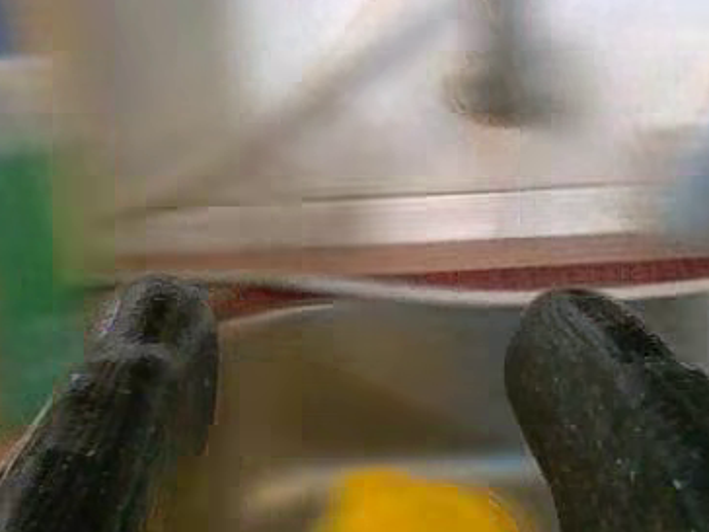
Q: Estimate, in the real 3D scene, the distance from point [591, 195] to point [127, 495].
A: about 0.574 metres
Q: Looking at this photo, what's the depth of point [127, 495]?
A: about 0.062 metres
Q: Estimate depth: point [659, 78].
A: about 0.564 metres
Q: I'd like to know which is nearer the camera: point [591, 195] or point [643, 295].
A: point [643, 295]
Q: Given 0.2 metres, is point [616, 262] nearer the camera than that? Yes or no?
A: no
Q: Where along the depth axis is point [289, 24], counting from the camera?
A: about 0.545 metres
